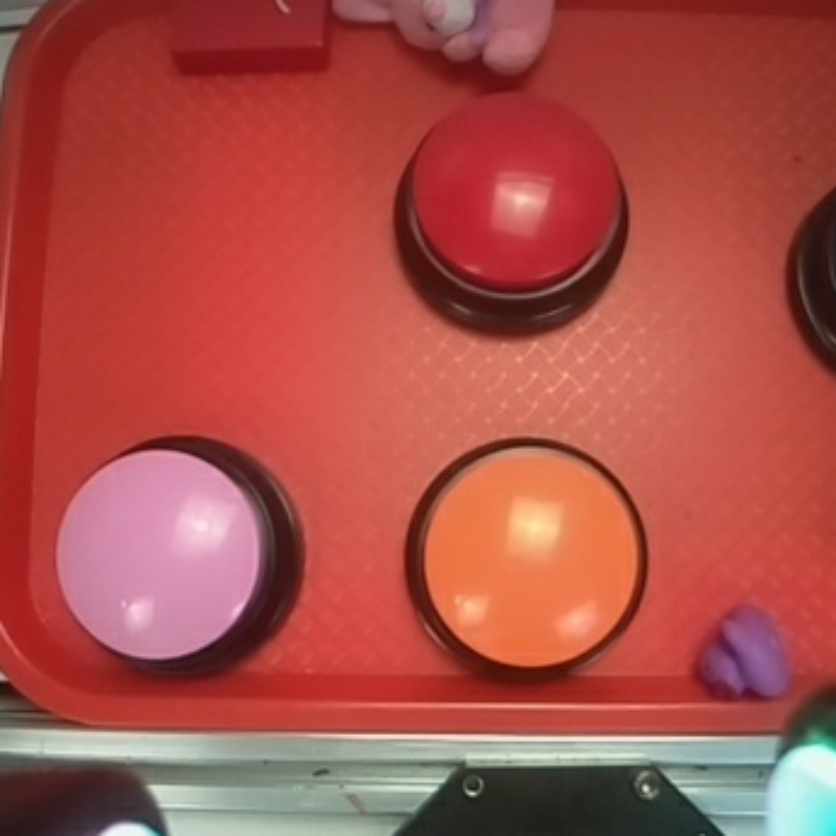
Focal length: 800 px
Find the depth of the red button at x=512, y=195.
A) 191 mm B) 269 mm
B) 269 mm
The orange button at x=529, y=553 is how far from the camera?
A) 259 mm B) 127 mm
A) 259 mm
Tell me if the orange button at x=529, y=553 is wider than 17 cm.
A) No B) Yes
A) No
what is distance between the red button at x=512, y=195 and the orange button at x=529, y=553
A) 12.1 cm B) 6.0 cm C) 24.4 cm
A) 12.1 cm
